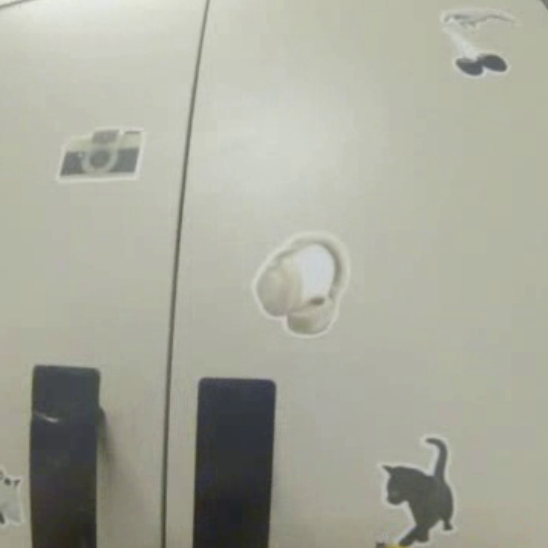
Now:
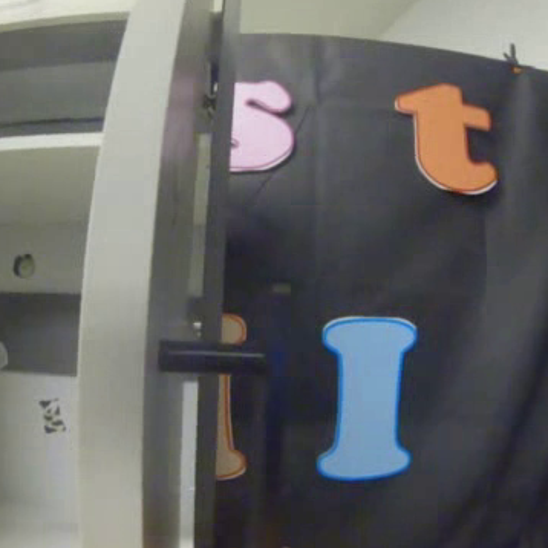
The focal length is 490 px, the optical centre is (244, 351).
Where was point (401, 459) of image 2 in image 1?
out of view
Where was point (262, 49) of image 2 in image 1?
hidden
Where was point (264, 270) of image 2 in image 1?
hidden
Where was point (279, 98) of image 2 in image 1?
hidden
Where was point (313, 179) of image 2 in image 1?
hidden
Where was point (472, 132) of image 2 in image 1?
out of view
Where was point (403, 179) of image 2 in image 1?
out of view
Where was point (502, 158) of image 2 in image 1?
out of view
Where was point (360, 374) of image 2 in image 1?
out of view
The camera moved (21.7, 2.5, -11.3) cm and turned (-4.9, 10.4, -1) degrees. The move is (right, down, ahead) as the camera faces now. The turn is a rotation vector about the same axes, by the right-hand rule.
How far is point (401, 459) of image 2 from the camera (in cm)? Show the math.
In image 1: out of view, so can't triangulate
Estimated depth ≈ 84.6 cm
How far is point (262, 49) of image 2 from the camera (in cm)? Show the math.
In image 1: hidden, so can't triangulate
Estimated depth ≈ 87.4 cm
